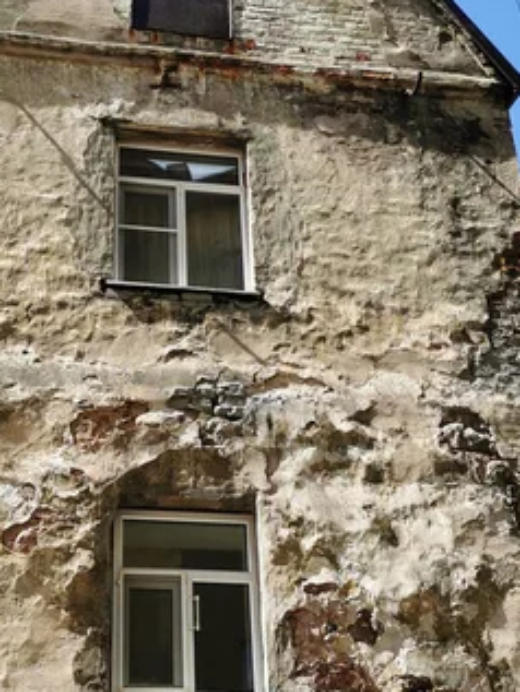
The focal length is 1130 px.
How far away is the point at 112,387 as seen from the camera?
7151 mm

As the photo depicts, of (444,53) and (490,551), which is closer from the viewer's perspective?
(490,551)

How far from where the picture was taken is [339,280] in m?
8.01

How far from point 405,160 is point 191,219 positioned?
1741 millimetres

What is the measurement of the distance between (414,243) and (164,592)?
3243mm

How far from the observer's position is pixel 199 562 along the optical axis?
6784 millimetres

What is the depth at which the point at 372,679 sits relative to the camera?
6496 mm

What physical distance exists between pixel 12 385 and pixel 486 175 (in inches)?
159

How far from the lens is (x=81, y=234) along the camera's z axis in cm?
779

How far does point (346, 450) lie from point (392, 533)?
614mm

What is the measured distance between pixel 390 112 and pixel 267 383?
2.71 meters

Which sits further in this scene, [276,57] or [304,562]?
[276,57]

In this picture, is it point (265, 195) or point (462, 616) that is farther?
point (265, 195)

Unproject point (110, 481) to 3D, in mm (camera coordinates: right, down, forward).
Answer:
(-911, 825, 6800)

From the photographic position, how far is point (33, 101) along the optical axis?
830 cm

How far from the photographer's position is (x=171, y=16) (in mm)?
9071

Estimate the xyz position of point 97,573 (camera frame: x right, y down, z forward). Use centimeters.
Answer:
(-95, 133, 648)

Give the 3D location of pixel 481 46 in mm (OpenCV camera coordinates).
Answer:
(1781, -2407, 9455)

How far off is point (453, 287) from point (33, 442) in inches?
127

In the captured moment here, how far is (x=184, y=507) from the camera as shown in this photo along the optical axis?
6893 millimetres

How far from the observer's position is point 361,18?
31.0 ft
